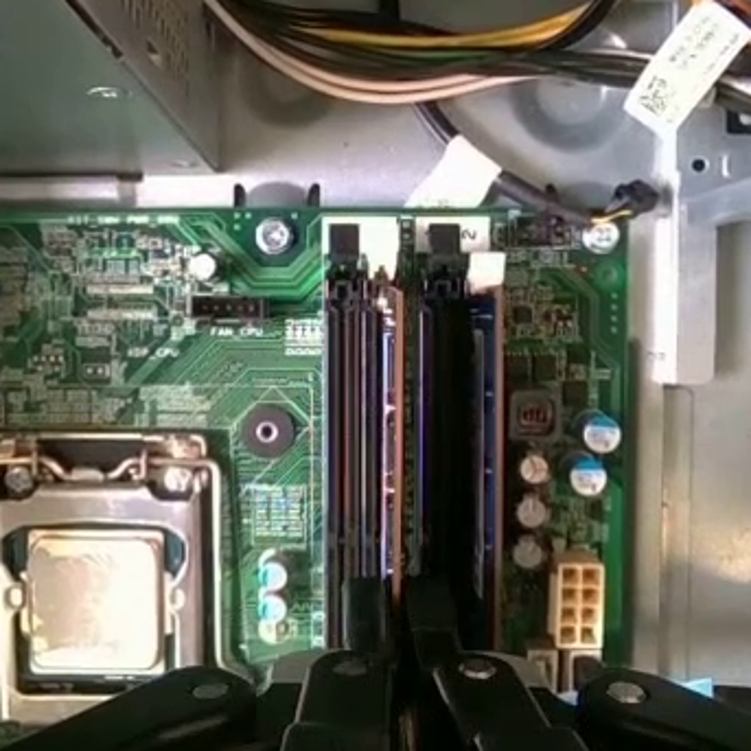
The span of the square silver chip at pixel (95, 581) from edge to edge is 31mm.
